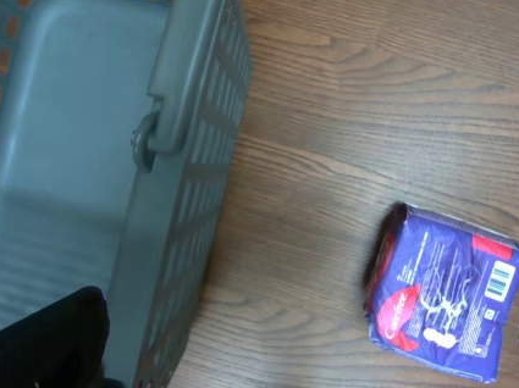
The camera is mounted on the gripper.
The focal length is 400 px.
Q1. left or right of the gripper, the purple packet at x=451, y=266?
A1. right

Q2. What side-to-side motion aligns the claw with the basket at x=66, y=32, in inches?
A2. left by 10.1 inches

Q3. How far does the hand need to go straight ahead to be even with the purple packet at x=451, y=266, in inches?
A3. about 8.0 inches

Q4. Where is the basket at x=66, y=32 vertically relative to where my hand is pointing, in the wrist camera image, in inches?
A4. up by 0.8 inches

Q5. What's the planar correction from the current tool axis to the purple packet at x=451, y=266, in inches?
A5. right by 4.9 inches, then down by 6.2 inches

